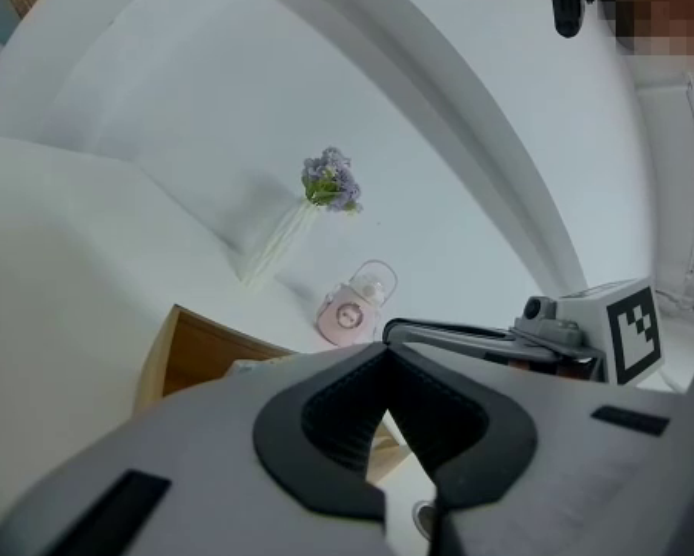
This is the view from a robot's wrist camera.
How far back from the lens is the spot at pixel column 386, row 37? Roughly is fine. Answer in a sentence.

From the lens, the spot at pixel column 386, row 37 is about 431 millimeters away.

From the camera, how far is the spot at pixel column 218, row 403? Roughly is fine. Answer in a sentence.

The estimated depth of the spot at pixel column 218, row 403 from the camera is 67 millimeters.

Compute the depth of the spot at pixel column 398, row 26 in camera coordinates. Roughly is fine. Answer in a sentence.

Judging by eye, the spot at pixel column 398, row 26 is 379 millimeters from the camera.

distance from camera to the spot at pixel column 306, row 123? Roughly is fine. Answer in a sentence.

In camera coordinates, the spot at pixel column 306, row 123 has a depth of 493 millimeters.

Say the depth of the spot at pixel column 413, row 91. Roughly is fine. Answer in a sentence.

Seen from the camera, the spot at pixel column 413, row 91 lies at a depth of 503 millimeters.

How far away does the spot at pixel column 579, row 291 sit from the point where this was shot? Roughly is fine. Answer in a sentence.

The z-distance from the camera to the spot at pixel column 579, row 291 is 881 millimeters.

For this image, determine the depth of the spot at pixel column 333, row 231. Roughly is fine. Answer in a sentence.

The camera depth at the spot at pixel column 333, row 231 is 602 millimeters.

